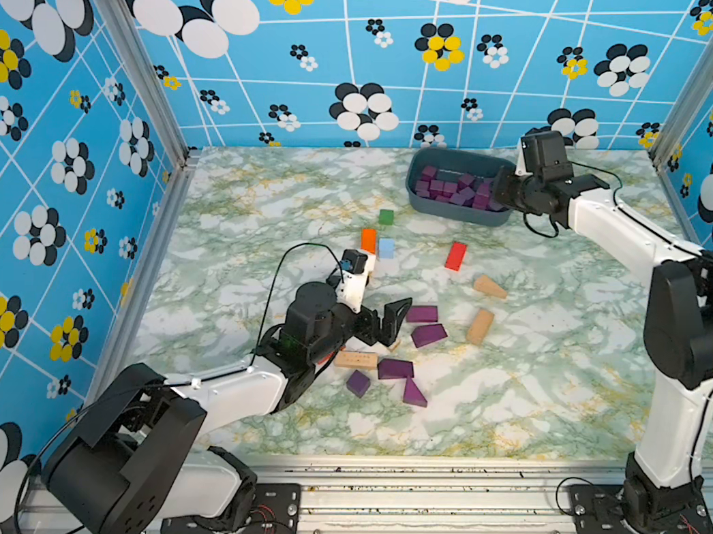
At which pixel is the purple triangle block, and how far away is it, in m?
(413, 395), 0.845 m
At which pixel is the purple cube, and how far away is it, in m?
(358, 384), 0.863 m
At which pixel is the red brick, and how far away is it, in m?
(457, 250), 1.049 m
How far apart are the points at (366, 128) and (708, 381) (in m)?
0.87
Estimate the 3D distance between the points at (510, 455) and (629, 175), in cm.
70.9
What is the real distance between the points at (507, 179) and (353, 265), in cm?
32.2
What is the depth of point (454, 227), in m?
1.10
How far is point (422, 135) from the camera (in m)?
1.24
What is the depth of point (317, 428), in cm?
83.4
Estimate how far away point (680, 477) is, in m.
0.63
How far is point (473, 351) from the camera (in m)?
0.92
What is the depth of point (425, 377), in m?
0.89
